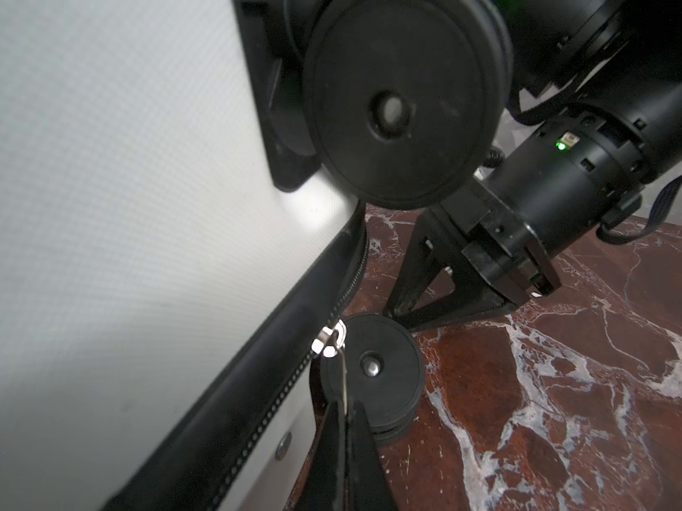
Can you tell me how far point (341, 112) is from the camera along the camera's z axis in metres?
0.07

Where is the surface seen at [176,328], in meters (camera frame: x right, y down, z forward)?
(-0.032, 0.013, 0.057)

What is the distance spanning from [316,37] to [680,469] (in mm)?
254

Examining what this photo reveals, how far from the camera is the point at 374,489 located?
60mm

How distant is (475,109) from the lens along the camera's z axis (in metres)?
0.07

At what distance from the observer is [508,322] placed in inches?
8.90

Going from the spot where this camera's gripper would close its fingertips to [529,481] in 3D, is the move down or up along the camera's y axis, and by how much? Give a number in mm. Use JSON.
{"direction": "down", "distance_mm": 60}

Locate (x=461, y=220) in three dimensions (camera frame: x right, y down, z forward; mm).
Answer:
(60, -16, 140)

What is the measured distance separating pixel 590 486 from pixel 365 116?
0.20 meters

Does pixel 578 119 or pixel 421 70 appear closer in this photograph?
pixel 421 70

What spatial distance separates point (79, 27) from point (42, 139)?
0.048 feet

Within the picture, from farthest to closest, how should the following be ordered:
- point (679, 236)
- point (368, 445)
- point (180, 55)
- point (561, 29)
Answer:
1. point (679, 236)
2. point (561, 29)
3. point (368, 445)
4. point (180, 55)

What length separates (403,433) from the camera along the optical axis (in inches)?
6.35

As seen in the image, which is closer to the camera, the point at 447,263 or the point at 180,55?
the point at 180,55

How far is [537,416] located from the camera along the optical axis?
0.563 feet

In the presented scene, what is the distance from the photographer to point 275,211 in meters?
0.07

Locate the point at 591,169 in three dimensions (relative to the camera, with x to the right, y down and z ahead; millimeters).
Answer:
(118, -38, 131)

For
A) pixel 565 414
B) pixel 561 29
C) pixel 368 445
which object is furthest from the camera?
pixel 565 414

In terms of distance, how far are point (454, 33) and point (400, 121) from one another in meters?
0.02

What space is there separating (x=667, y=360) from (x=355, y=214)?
24.9 cm

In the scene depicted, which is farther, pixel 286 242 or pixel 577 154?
pixel 577 154

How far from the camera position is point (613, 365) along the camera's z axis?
19.2 cm

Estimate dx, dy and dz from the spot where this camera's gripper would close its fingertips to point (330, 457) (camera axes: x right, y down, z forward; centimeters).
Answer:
(-0.4, -0.5, -2.5)

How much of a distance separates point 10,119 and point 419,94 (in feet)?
0.23

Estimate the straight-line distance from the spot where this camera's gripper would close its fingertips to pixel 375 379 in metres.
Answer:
0.06

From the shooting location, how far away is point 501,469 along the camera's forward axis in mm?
153

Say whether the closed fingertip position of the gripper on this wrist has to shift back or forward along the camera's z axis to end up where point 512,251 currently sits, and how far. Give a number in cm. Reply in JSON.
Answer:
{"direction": "forward", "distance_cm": 2.6}
